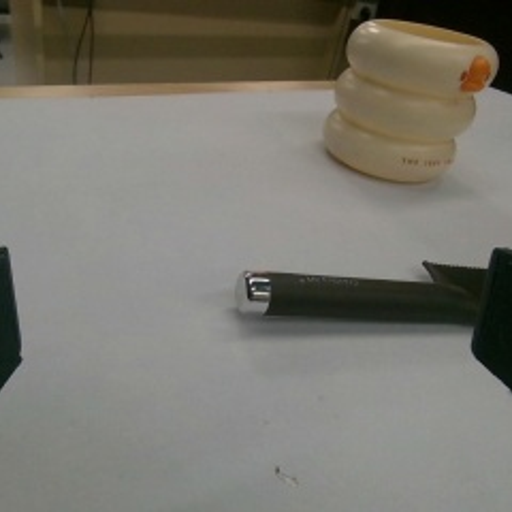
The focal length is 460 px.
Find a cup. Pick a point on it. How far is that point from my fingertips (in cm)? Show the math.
Where the fingertips would meet: pixel (238, 282), depth ~ 11.2 cm
Cup: pixel (410, 80), depth ~ 30.3 cm
Ahead = object depth - fingertip depth = 30.3 - 11.2 = 19.1 cm
Right of the fingertips ~ 13.2 cm
Down from the fingertips ~ -12.2 cm
Distance = sqrt(ahead**2 + right**2 + down**2) = sqrt(19.1**2 + 13.2**2 + (-12.2)**2) = 26.2 cm
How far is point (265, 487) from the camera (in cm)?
14.4
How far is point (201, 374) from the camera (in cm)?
17.8
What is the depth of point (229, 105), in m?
0.444
